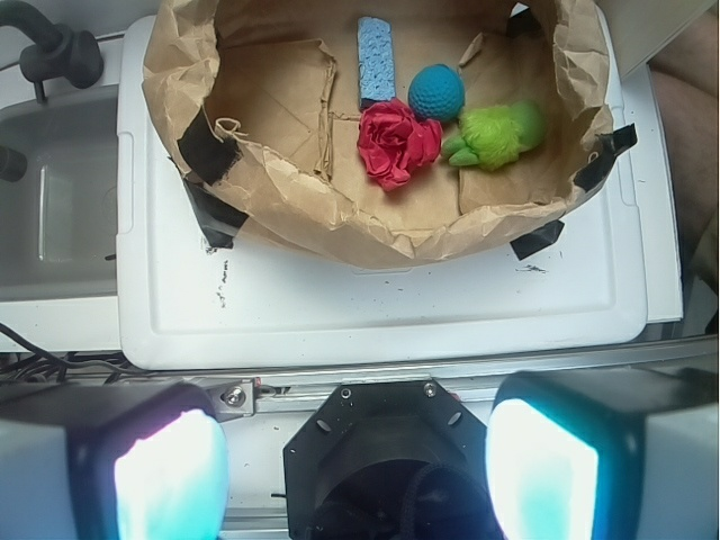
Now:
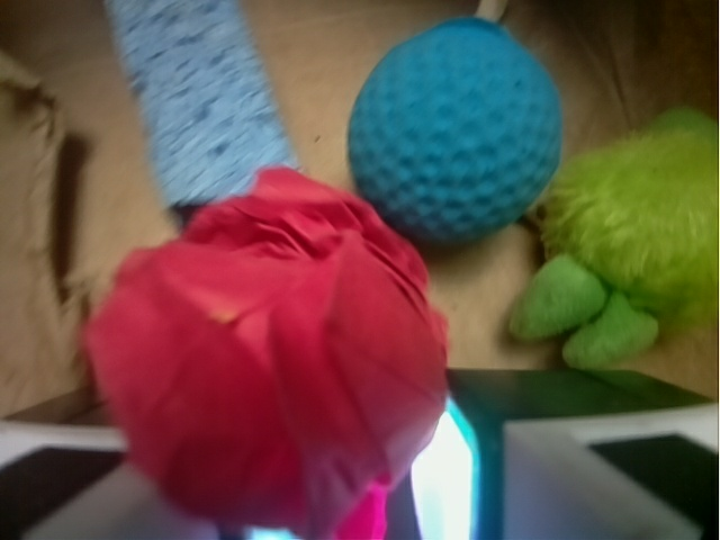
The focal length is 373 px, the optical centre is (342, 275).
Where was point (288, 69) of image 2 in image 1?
[401, 63]
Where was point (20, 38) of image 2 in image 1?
[322, 33]
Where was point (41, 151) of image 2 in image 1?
[329, 74]
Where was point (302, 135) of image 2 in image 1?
[399, 85]
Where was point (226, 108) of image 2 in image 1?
[381, 76]
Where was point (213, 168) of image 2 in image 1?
[374, 91]
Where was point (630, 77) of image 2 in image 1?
[524, 86]
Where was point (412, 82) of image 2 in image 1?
[425, 80]
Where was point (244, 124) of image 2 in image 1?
[384, 81]
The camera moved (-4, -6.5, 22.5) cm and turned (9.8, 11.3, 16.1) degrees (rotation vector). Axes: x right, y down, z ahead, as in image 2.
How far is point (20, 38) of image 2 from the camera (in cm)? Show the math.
Same point in image 1: (322, 33)
Lens distortion: too large to triangulate
Depth by eye ≈ 8.1 cm
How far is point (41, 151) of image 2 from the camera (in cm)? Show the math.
Same point in image 1: (329, 74)
Lens distortion: too large to triangulate
Depth by eye ≈ 7.3 cm
